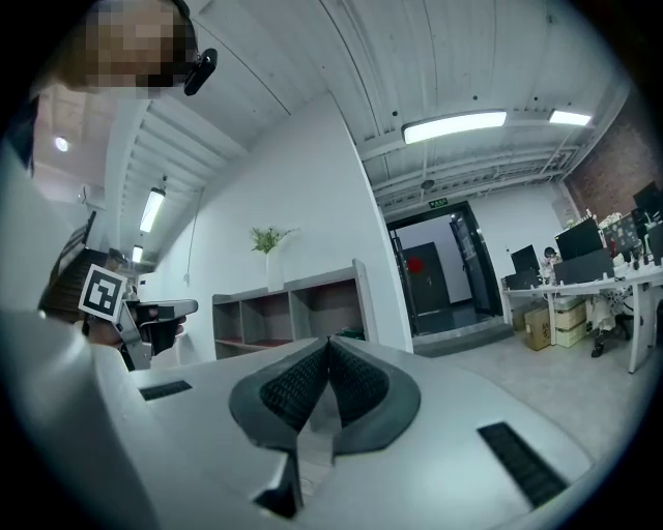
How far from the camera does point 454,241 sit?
3338 mm

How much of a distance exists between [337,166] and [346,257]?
1.632 ft

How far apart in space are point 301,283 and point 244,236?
0.58m

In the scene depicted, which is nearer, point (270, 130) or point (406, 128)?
point (406, 128)

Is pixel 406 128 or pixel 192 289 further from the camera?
pixel 192 289

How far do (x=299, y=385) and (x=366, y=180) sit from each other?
772 millimetres

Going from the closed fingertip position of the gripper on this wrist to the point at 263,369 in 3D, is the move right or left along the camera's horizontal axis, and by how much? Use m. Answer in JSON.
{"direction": "left", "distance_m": 0.026}

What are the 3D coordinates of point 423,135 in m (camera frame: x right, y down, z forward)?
(0.831, -1.157, 1.075)

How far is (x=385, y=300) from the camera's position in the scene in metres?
0.53

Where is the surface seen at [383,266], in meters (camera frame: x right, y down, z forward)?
(0.189, 0.018, 0.557)

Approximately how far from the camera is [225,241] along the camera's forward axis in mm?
1070

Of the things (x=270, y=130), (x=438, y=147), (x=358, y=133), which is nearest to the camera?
(x=270, y=130)

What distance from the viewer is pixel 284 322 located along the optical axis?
68.9cm

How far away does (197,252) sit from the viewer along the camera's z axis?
4.336ft

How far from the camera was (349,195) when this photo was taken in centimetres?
67.7

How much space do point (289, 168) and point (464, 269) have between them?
396.2cm

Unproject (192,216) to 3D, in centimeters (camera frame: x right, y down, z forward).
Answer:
(-191.9, -61.6, 168.2)

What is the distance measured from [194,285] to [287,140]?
1560mm

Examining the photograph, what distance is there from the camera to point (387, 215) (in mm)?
3023

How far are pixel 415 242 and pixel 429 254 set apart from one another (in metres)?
0.45

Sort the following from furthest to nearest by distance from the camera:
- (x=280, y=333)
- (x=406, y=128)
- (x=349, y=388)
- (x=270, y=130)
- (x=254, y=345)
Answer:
(x=270, y=130)
(x=406, y=128)
(x=280, y=333)
(x=254, y=345)
(x=349, y=388)

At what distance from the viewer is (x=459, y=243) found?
3075 mm

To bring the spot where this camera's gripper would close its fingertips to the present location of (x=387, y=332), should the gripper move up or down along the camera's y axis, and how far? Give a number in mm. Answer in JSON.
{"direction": "down", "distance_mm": 196}

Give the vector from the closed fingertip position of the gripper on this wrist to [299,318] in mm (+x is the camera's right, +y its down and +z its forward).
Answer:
(-111, 156, 445)

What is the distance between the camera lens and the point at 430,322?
3209mm

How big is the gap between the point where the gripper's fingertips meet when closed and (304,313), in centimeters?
50.9

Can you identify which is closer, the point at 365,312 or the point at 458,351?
the point at 365,312
